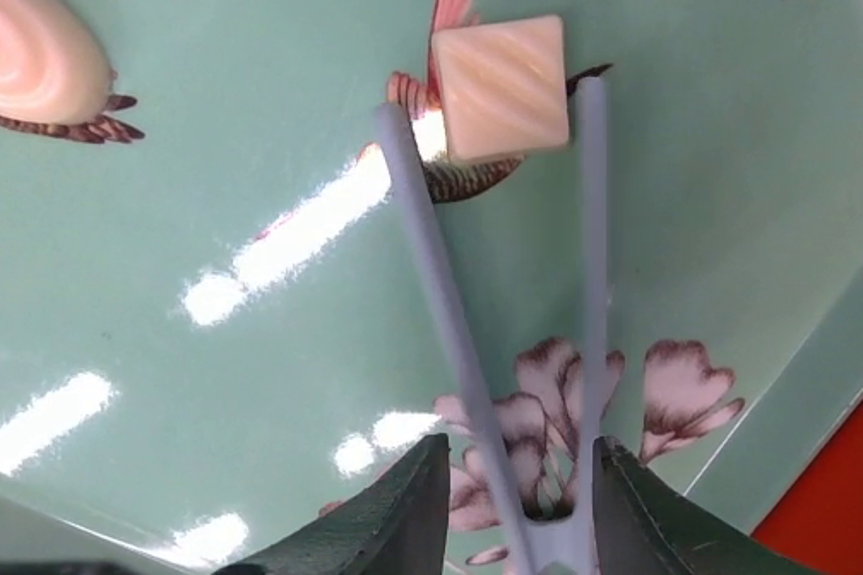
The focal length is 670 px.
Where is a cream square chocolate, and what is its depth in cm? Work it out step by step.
Pixel: (504, 74)
Opposite edges: (443, 98), (565, 81)
Size in the image = √((565 − 443)² + (98 − 81)²) = 123 px
Physical size ≈ 2.4 cm
Distance from the camera = focal length × physical size / size in the image = 670 × 2.4 / 123 = 13.1 cm
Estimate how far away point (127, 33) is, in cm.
13.4
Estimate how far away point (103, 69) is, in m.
0.134
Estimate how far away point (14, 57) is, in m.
0.124
